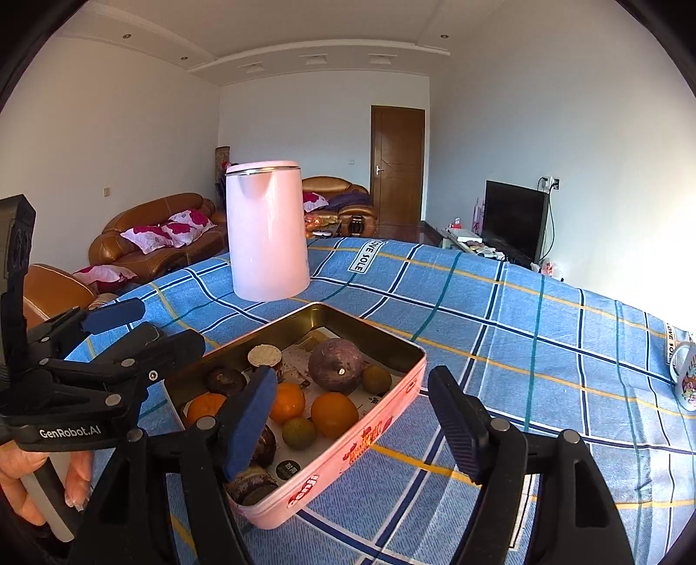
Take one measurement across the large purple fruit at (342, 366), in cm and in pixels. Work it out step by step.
Actual size ≈ 5.0 cm
Edge pixels: (308, 357), (362, 372)
Apparent size = √((362 − 308)² + (372 − 357)²) = 56 px
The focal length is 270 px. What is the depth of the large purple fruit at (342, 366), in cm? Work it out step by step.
Depth = focal length × actual size ÷ apparent size = 270 × 5.0 ÷ 56 = 24.1 cm
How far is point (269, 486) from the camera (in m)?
0.130
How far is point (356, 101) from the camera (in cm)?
341.7
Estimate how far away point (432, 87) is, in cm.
315.6
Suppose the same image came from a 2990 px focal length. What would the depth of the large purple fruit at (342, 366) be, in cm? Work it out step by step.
Depth = focal length × actual size ÷ apparent size = 2990 × 5.0 ÷ 56 = 267.0 cm
